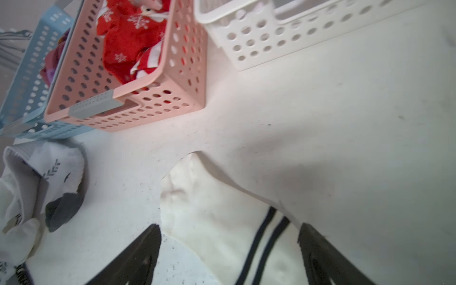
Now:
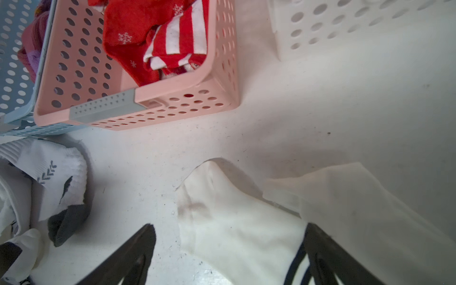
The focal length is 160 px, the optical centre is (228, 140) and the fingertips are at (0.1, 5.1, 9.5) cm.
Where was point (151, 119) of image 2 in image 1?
[136, 119]
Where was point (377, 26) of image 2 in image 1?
[299, 41]
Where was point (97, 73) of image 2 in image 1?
[99, 86]
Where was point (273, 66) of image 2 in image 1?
[232, 75]
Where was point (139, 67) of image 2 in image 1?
[129, 80]
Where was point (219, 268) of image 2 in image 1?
[191, 248]
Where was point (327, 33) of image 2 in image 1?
[262, 47]
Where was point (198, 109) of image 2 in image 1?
[170, 109]
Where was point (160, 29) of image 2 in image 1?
[147, 50]
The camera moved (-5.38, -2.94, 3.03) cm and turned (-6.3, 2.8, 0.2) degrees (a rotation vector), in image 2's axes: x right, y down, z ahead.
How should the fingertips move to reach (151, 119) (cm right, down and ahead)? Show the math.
Match in image 1: (136, 119)
Lens distortion: small
Corrected for the turn = (136, 119) rotated by (6.3, -2.8, -0.2) degrees = (123, 100)
Disparity in x = 123 - 151 = -28 px
Pixels from centre = 123 - 228 = -105 px
Depth = (focal length × move right - pixels from centre × move ahead) / disparity = (160 × (-5.38) - (-105) × 3.03) / (-28) = (-860.8 - (-318.15)) / (-28) = -542.65 / (-28) = 19.4 cm
Right of the camera ≈ -9.3 cm
Down from the camera ≈ -2.4 cm
Offset = (right, down, depth) - fingertips = (-9.3, -2.4, 19.4) - (0.1, 5.1, 9.5) = (-9.4, -7.5, 9.9) cm
Would the fingertips close on that exact spot? no
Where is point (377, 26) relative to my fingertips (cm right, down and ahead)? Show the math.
Match in image 1: (299, 41)
Lens distortion: small
Corrected for the turn = (299, 41) rotated by (6.3, -2.8, -0.2) degrees = (295, 17)
Disparity in x = 295 - 377 = -82 px
Pixels from centre = 295 - 228 = 67 px
Depth = (focal length × move right - pixels from centre × move ahead) / disparity = (160 × (-5.38) - 67 × 3.03) / (-82) = (-860.8 - 203.01) / (-82) = -1063.81 / (-82) = 13.0 cm
Right of the camera ≈ 12.1 cm
Down from the camera ≈ -8.7 cm
Offset = (right, down, depth) - fingertips = (12.1, -8.7, 13.0) - (0.1, 5.1, 9.5) = (12.0, -13.8, 3.5) cm
Would the fingertips close on that exact spot? no
